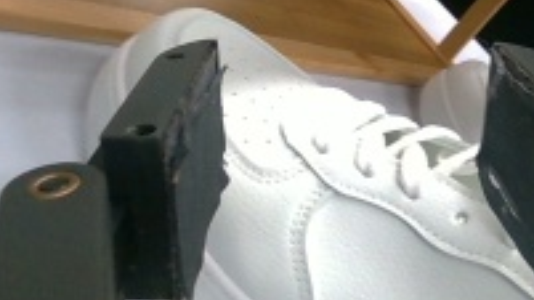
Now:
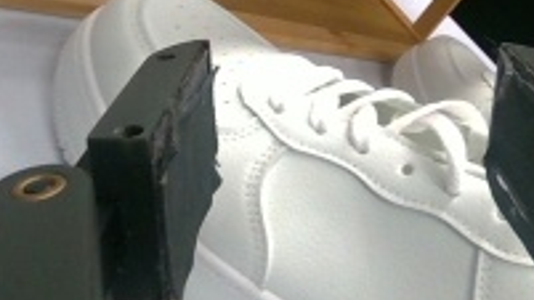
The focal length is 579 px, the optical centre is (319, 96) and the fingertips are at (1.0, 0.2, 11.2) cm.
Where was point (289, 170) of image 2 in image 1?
[335, 215]
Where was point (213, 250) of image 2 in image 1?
out of view
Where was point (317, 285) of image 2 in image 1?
out of view
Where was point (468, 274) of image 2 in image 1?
out of view
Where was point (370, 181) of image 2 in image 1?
[422, 229]
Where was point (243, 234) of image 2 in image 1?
[286, 283]
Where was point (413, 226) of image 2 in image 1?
[470, 280]
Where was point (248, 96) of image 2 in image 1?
[291, 135]
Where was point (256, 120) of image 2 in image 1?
[300, 161]
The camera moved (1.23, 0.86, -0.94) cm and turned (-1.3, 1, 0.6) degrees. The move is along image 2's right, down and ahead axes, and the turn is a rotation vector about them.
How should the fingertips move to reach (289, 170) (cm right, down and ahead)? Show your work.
In image 1: (335, 215)
Lens distortion: small
Without the rotation = (335, 215) rotated by (1.3, -1, -0.6) degrees = (326, 201)
Disparity in x = 326 - 289 = 37 px
Pixels from centre = 326 - 319 = 7 px
Depth = (focal length × move right - pixels from centre × move ahead) / disparity = (579 × 1.23 - 7 × (-0.94)) / 37 = (712.17 - (-6.58)) / 37 = 718.75 / 37 = 19.4 cm
Right of the camera = (x - centre x) × depth / focal length = (289 - 319) × 19.4 / 579 = -1.0 cm
Down from the camera = (y - centre y) × depth / focal length = (170 - 96) × 19.4 / 579 = 2.5 cm
From the fingertips = (right, down, depth) - fingertips = (-1.0, 2.5, 19.4) - (1.0, 0.2, 11.2) = (-2.0, 2.3, 8.2) cm
Is that point where the fingertips would close? no
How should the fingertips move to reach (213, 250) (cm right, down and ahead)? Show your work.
In image 1: out of view, so can't triangulate
Estimated depth ≈ 18.4 cm
Right of the camera = (x - centre x) × depth / focal length = (213 - 319) × 18.4 / 579 = -3.4 cm
Down from the camera = (y - centre y) × depth / focal length = (250 - 96) × 18.4 / 579 = 4.9 cm
From the fingertips = (right, down, depth) - fingertips = (-3.4, 4.9, 18.4) - (1.0, 0.2, 11.2) = (-4.4, 4.7, 7.2) cm
Is that point where the fingertips would close? no
